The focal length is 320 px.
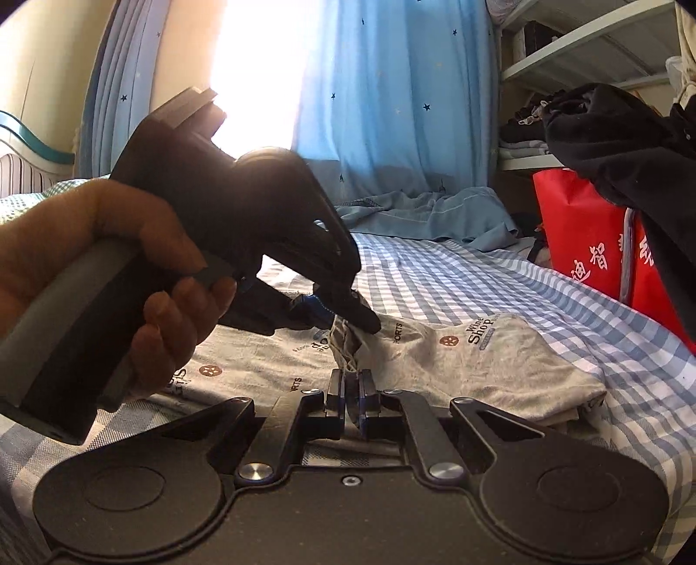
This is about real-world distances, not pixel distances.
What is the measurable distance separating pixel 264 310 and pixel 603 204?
0.53 m

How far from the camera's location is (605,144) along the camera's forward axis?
0.33m

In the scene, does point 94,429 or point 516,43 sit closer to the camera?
point 94,429

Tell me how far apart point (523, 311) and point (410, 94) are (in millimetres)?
1304

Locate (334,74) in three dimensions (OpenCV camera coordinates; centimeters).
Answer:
(-8.4, -107.0, 128.1)

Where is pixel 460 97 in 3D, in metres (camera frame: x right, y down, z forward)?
(0.506, -0.947, 1.252)

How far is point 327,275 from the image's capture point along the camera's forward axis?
0.18m

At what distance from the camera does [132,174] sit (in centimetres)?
10.7

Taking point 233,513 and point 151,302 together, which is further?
point 151,302

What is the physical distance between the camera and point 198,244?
0.13 m

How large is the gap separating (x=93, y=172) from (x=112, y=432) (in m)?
1.76

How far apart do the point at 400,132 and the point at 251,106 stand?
2.423 feet

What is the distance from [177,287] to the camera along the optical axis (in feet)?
0.38

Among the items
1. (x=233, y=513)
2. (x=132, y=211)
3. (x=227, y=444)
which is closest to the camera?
(x=233, y=513)

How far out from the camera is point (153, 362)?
102 mm

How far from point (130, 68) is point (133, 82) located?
9.6 centimetres

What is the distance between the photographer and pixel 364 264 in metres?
0.61

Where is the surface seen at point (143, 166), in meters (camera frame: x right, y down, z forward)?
(-0.087, -0.056, 0.107)

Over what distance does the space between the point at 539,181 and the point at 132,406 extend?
74.4 centimetres

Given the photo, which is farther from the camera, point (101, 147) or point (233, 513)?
point (101, 147)

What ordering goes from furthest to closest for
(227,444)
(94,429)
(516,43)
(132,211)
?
(516,43) → (94,429) → (132,211) → (227,444)

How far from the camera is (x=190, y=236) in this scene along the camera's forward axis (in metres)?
0.13

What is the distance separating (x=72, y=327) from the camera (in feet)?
0.24
